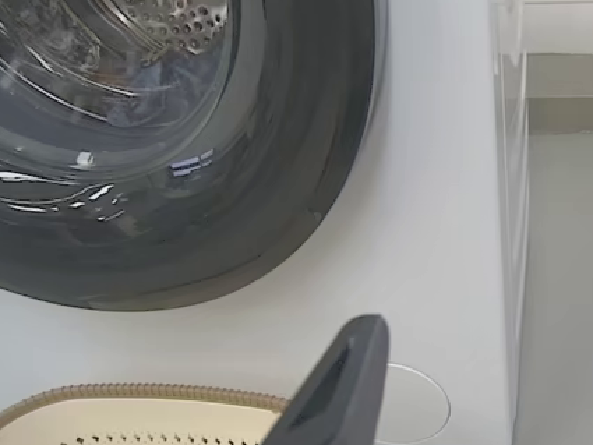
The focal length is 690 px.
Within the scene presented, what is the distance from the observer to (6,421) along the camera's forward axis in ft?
2.011

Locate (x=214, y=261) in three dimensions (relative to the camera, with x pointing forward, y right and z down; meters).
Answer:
(0.499, -0.052, 0.027)

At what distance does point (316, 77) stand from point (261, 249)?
128mm

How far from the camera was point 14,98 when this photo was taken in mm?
582

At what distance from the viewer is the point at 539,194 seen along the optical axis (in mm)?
990

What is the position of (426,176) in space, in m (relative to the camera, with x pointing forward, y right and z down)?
(0.462, 0.086, -0.031)

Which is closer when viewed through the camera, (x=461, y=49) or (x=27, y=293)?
(x=461, y=49)

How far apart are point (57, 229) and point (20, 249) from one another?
0.036 m

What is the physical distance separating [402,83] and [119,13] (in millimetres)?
213

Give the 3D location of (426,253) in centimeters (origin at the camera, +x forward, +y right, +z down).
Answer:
(49.5, 9.2, 2.3)

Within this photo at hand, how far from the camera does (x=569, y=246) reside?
0.870 meters

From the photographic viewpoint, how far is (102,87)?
553 mm

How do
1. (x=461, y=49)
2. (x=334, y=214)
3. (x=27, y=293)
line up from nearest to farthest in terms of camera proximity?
(x=461, y=49) → (x=334, y=214) → (x=27, y=293)

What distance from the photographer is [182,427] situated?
603mm

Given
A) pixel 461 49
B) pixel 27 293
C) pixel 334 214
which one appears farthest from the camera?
pixel 27 293

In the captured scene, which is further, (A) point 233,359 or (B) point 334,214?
(A) point 233,359

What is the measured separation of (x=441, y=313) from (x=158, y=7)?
29.5 centimetres

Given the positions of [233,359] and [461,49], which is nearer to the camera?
[461,49]

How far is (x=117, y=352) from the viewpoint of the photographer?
2.134 feet

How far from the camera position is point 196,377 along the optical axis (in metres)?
0.639

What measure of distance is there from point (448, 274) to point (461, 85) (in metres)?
0.148

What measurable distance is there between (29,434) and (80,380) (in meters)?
0.072

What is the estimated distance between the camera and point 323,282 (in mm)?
539
